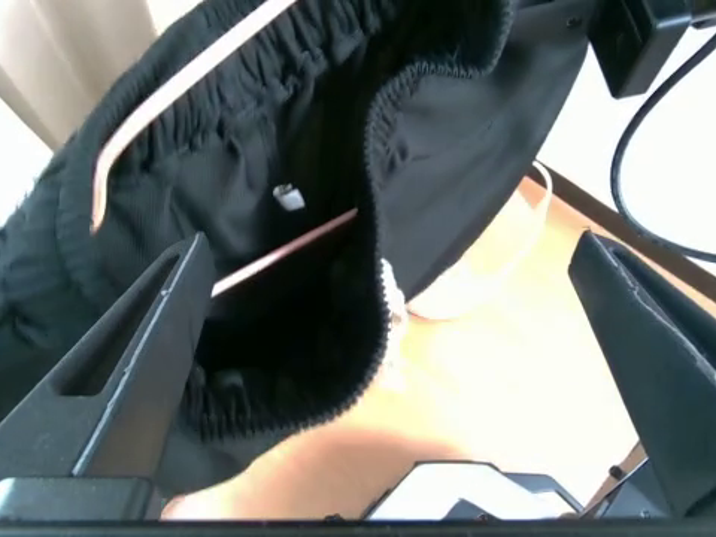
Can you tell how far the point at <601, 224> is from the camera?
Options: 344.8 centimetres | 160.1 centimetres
160.1 centimetres
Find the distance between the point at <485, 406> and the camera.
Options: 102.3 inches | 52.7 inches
52.7 inches
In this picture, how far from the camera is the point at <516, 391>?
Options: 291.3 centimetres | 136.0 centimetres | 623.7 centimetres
136.0 centimetres
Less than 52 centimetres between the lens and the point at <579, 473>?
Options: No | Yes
No
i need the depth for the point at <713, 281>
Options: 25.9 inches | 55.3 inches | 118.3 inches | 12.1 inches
55.3 inches
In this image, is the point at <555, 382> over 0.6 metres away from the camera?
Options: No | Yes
Yes
